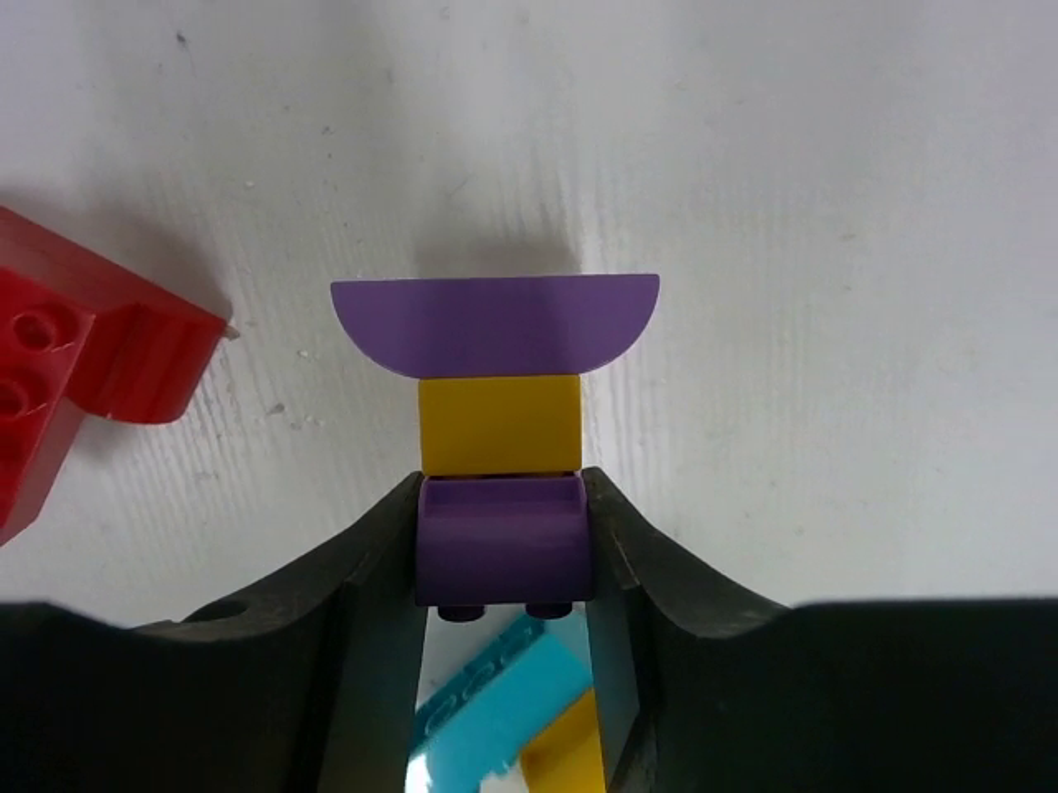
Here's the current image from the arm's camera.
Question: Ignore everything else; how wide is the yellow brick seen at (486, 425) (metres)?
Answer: ~0.019m

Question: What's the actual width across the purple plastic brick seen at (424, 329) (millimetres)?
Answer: ~19mm

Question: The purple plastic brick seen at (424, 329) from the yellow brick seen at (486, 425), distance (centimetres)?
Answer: ~2.2cm

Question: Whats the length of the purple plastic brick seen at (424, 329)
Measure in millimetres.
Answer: ~59mm

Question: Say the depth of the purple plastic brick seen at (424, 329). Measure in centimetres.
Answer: ~12.7cm

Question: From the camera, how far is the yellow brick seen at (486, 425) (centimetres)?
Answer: ~13.1cm

